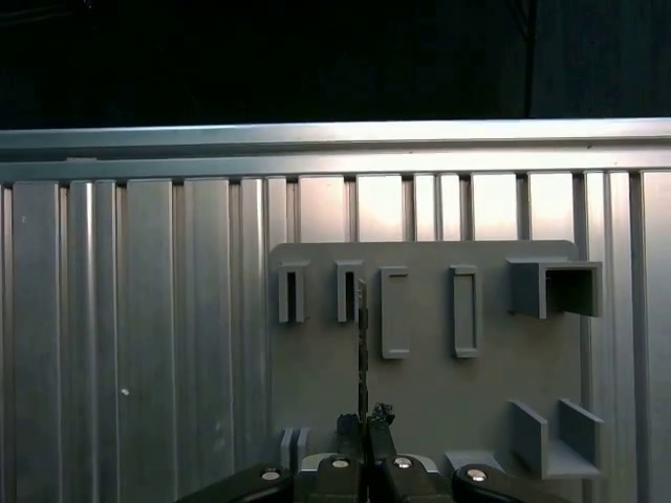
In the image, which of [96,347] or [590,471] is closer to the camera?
[590,471]

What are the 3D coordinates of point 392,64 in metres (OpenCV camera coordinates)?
(0.154, -0.506, 1.085)

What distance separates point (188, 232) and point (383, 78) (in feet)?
3.102

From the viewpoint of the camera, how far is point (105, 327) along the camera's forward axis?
0.284 metres

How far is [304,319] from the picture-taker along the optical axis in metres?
0.264

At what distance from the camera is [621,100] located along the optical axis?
3.538ft

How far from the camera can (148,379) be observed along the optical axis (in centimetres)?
28.3

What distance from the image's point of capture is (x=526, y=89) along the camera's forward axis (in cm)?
107.9

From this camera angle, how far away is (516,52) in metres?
1.083

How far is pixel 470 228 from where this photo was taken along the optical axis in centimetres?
28.6

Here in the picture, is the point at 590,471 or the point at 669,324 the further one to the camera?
the point at 669,324

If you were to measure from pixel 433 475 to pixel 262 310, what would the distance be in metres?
0.189

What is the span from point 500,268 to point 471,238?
0.028 m

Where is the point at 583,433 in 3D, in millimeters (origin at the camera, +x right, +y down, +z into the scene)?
(153, 108, 251)

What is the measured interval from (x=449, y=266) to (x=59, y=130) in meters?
0.283

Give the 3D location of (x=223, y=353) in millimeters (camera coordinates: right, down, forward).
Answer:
(-75, 66, 284)

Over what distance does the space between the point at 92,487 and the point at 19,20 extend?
134.3 centimetres

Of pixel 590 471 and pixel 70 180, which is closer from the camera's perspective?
pixel 590 471

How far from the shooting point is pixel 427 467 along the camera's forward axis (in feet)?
0.385

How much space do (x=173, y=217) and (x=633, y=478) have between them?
0.367m

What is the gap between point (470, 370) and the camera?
0.911 feet
